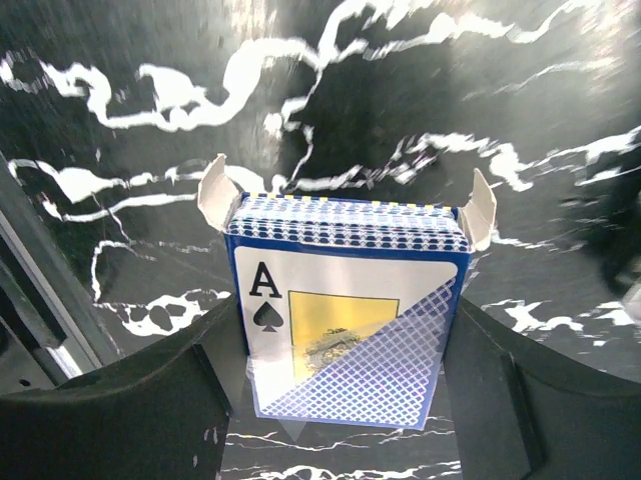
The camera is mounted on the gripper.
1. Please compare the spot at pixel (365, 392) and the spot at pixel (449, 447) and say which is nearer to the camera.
Pretty sure it's the spot at pixel (365, 392).
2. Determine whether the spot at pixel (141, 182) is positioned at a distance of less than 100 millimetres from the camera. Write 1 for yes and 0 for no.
0
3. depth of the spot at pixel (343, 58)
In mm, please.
151 millimetres or so.
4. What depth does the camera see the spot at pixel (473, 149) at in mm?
164 millimetres.
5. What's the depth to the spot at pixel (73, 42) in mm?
Looks like 158 millimetres.
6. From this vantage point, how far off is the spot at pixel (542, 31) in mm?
The spot at pixel (542, 31) sits about 140 millimetres away.
